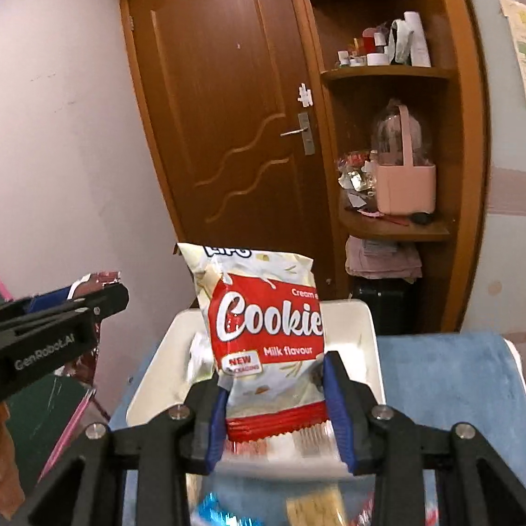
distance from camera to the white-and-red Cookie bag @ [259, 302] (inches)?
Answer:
Looks like 4 inches.
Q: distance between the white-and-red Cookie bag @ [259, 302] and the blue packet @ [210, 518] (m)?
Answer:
roughly 0.30 meters
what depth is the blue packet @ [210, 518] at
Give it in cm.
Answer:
About 24 centimeters.
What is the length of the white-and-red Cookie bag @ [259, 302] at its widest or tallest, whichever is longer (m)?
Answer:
close to 0.07 meters
